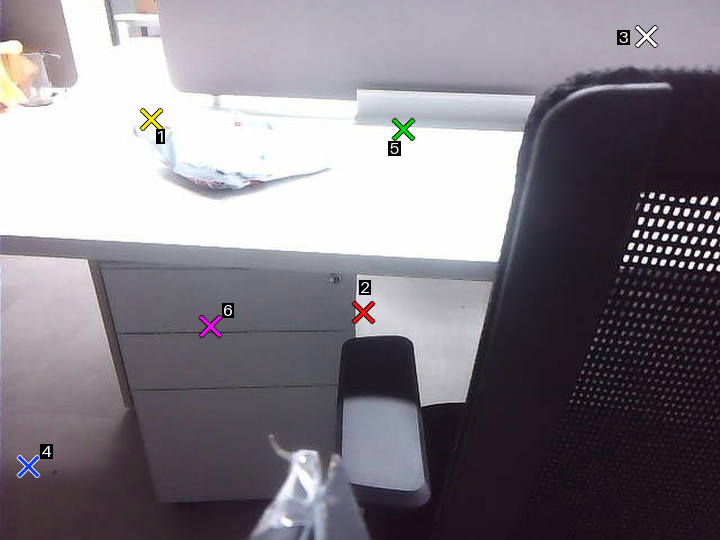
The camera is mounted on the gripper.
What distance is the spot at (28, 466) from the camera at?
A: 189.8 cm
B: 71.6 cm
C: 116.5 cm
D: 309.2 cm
C
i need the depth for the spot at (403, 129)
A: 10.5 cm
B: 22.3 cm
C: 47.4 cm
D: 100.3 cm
D
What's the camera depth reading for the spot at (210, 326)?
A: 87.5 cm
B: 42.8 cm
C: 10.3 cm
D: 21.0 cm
A
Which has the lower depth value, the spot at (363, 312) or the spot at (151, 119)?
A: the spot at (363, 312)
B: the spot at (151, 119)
B
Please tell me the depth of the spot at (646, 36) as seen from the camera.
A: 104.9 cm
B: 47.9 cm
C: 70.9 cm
A
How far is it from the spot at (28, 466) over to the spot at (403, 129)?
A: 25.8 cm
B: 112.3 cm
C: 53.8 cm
B
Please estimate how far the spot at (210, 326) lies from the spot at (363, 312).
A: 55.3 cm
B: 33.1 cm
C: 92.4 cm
C
